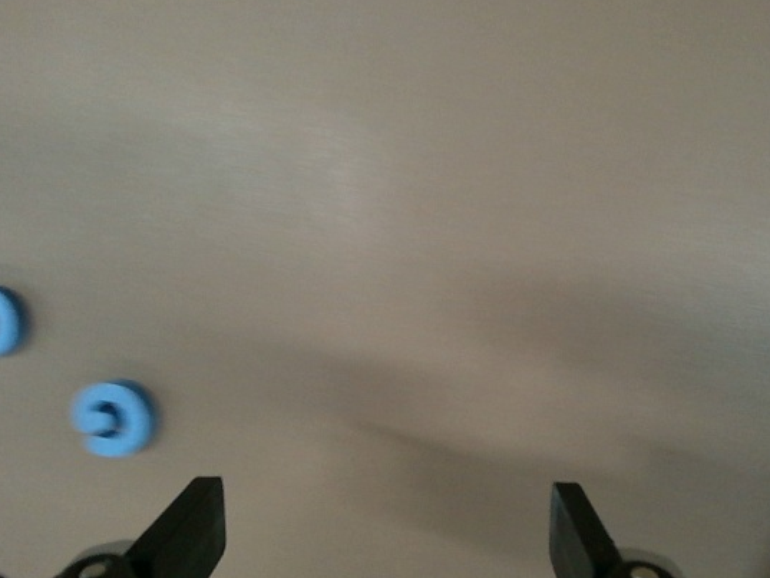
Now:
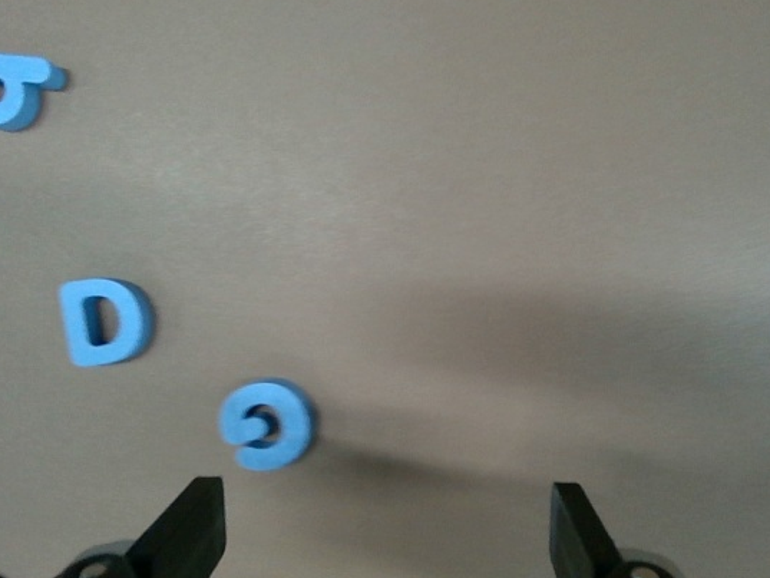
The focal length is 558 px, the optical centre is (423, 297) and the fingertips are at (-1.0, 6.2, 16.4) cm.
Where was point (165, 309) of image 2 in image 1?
[38, 312]
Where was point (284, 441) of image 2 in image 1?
[131, 433]
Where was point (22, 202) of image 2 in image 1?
out of view
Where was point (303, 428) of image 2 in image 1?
[144, 423]
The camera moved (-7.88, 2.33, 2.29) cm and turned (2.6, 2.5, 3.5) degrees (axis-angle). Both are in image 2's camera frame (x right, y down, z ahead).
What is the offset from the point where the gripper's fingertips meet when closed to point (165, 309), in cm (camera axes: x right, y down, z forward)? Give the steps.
In image 1: (38, 312)
Lens distortion: small
Corrected for the turn = (38, 312) rotated by (-2.6, -2.5, -3.5) degrees = (2, 363)
Parallax in x = 2 - 165 = -163 px
Pixels from centre = 2 - 423 = -421 px
Depth = (focal length * move right - pixels from centre * move ahead) / parallax = (558 * (-7.88) - (-421) * 2.29) / (-163) = (-4397.04 - (-964.09)) / (-163) = -3432.95 / (-163) = 21.1 cm
Right of the camera = (x - centre x) * depth / focal length = (165 - 423) * 21.1 / 558 = -9.8 cm
Down from the camera = (y - centre y) * depth / focal length = (309 - 297) * 21.1 / 558 = 0.5 cm
From the fingertips = (right, down, depth) - fingertips = (-9.8, 0.5, 21.1) - (-1.0, 6.2, 16.4) = (-8.8, -5.7, 4.7) cm
Is that point where the fingertips would close? no
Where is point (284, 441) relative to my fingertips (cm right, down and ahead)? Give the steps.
In image 1: (131, 433)
Lens distortion: small
Corrected for the turn = (131, 433) rotated by (-2.6, -2.5, -3.5) degrees = (105, 483)
Parallax in x = 105 - 284 = -179 px
Pixels from centre = 105 - 423 = -318 px
Depth = (focal length * move right - pixels from centre * move ahead) / parallax = (558 * (-7.88) - (-318) * 2.29) / (-179) = (-4397.04 - (-728.22)) / (-179) = -3668.82 / (-179) = 20.5 cm
Right of the camera = (x - centre x) * depth / focal length = (284 - 423) * 20.5 / 558 = -5.1 cm
Down from the camera = (y - centre y) * depth / focal length = (441 - 297) * 20.5 / 558 = 5.3 cm
From the fingertips = (right, down, depth) - fingertips = (-5.1, 5.3, 20.5) - (-1.0, 6.2, 16.4) = (-4.1, -0.9, 4.1) cm
Is that point where the fingertips would close? no
